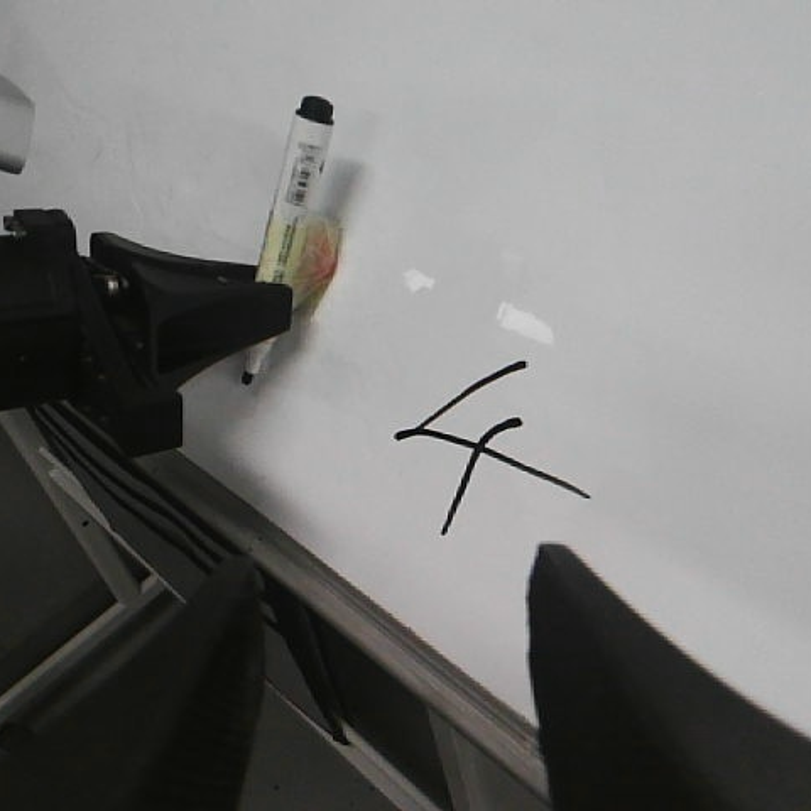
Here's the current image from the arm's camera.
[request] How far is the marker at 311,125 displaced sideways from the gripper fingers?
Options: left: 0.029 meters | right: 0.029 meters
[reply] left: 0.029 meters
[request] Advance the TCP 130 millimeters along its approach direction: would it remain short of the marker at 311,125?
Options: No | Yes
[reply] Yes
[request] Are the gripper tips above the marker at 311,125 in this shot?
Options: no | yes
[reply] no
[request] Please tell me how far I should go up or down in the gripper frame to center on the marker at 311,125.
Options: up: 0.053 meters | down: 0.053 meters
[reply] up: 0.053 meters
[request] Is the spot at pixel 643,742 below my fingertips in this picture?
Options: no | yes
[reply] yes
